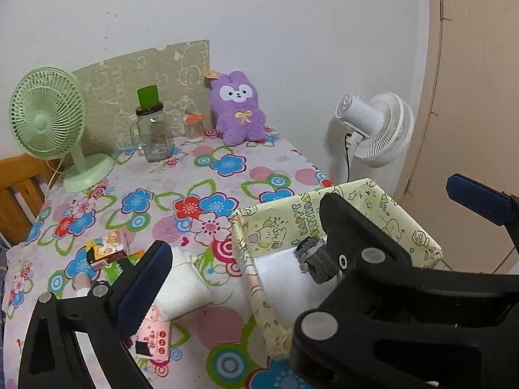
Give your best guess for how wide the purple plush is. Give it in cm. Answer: 12.1 centimetres.
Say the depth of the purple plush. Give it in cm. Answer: 57.8 centimetres.
